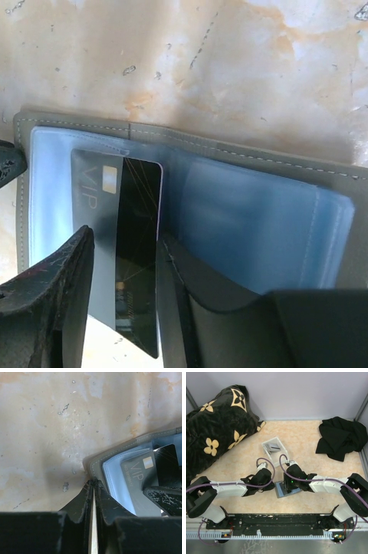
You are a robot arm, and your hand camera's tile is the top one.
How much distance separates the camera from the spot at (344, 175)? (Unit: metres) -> 0.128 metres
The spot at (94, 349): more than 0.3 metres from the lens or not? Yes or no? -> no
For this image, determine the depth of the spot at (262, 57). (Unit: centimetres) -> 12.8 centimetres
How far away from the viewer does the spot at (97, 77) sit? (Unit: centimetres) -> 14.2 centimetres
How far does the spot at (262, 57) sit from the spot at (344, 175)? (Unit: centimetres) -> 5.2 centimetres
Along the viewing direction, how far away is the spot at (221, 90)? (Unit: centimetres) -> 13.4 centimetres
